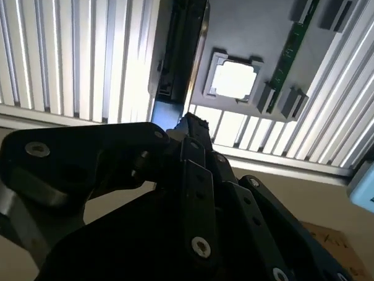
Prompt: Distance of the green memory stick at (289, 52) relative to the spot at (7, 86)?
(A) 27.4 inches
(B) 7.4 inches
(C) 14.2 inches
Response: (C)

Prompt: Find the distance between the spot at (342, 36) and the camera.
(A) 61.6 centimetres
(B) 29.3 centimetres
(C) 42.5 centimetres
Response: (B)

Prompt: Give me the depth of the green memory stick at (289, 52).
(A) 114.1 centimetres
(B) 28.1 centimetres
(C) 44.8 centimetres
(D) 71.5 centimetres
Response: (B)

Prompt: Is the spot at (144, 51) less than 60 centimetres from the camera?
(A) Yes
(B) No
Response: (A)

